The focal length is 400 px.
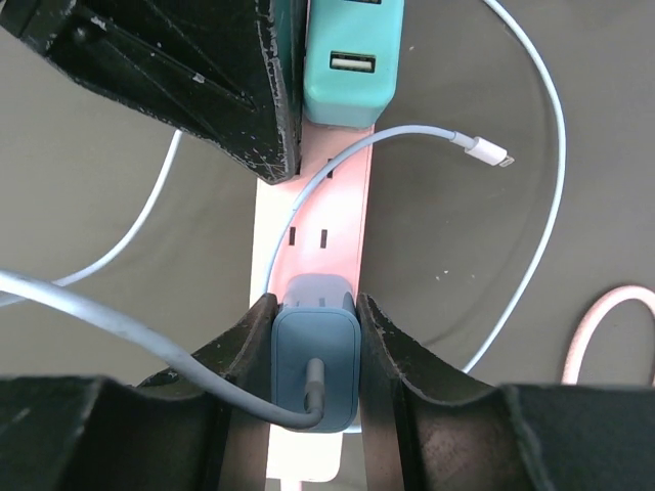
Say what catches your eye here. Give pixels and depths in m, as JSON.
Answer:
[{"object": "blue plug", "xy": [315, 358], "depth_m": 0.125}, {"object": "loose connector", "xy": [481, 152], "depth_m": 0.183}]

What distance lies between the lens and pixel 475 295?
0.700 feet

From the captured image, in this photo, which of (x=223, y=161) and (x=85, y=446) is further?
(x=223, y=161)

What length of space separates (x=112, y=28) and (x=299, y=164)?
0.08 m

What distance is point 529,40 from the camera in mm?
184

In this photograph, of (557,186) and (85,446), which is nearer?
(85,446)

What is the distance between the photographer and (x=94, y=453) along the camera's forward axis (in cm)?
3.0

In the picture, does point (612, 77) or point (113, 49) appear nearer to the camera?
point (113, 49)

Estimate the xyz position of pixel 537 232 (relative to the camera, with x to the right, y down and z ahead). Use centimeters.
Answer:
(11.0, -0.8, 20.8)

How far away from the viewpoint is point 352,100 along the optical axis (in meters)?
0.11

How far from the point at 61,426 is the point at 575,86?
0.761ft

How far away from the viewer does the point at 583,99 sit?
193mm

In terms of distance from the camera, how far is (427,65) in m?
0.18

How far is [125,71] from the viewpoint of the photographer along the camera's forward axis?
10.3 centimetres

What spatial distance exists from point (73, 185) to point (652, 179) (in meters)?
0.29

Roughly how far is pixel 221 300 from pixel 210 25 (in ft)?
0.46

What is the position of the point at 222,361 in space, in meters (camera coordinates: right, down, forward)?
(-0.022, 0.024, 0.085)

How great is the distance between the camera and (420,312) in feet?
0.70
